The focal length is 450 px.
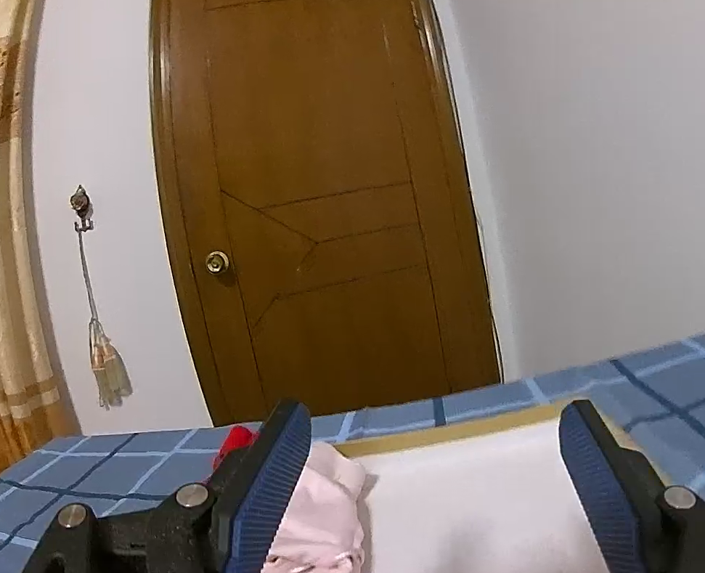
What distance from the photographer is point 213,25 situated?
114.8 centimetres

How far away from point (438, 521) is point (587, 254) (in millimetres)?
871

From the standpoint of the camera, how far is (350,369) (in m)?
1.297

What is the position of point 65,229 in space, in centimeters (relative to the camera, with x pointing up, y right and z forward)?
(16.2, -84.7, 110.0)

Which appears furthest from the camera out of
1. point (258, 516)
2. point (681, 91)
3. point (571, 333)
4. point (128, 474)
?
point (571, 333)

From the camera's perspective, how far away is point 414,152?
51.24 inches

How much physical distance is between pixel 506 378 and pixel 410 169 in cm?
74.9

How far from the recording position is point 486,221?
1.363 meters

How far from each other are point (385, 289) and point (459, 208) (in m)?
0.343

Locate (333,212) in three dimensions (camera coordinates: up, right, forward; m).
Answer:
(0.210, -0.056, 1.266)

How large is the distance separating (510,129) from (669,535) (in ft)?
4.124

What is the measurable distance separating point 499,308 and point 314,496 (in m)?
1.224

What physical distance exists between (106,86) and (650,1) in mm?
1391

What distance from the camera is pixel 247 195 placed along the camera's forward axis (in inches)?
47.71

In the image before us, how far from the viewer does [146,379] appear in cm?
117.4

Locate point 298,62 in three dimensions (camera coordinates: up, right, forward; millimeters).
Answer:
(663, -183, 1212)

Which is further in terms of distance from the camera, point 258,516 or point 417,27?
point 417,27

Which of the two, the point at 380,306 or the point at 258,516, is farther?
the point at 380,306

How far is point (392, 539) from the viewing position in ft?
0.861

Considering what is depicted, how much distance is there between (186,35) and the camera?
1.132m

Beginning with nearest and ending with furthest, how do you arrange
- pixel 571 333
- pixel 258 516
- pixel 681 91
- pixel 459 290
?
pixel 258 516 < pixel 681 91 < pixel 571 333 < pixel 459 290

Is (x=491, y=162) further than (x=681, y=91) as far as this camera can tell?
Yes

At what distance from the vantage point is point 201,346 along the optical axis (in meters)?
1.205
